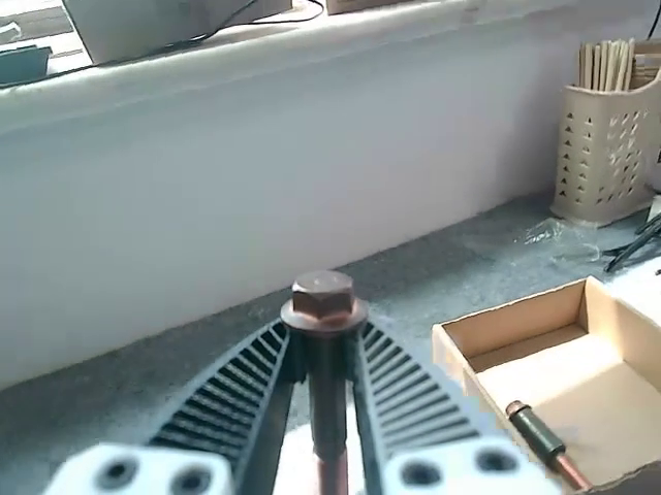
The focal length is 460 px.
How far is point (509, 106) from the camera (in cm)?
58.6
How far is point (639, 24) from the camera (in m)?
0.628
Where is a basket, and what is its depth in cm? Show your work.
Location: (609, 129)
Endpoints: (599, 225), (614, 92)
Span in the image = √((614 − 599)² + (225 − 92)²) = 134 px
Real span ≈ 15.5 cm
Distance = focal length × real span ÷ span in the image = 460 × 15.5 ÷ 134 = 53.2 cm
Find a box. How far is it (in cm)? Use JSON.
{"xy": [570, 351], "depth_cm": 40.1}
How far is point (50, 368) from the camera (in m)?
0.461
